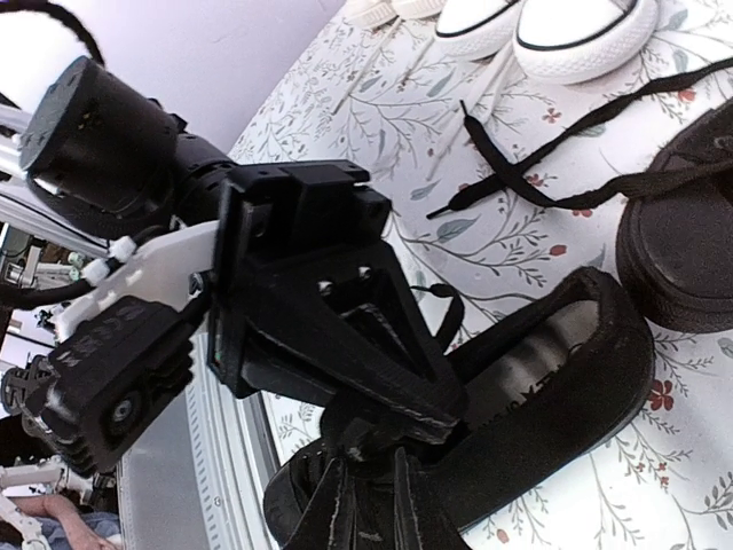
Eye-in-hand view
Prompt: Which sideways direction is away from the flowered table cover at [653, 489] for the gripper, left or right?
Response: left

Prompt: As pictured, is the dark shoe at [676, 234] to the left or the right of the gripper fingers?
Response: right

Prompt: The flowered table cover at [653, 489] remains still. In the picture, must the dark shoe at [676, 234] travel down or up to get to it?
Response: down

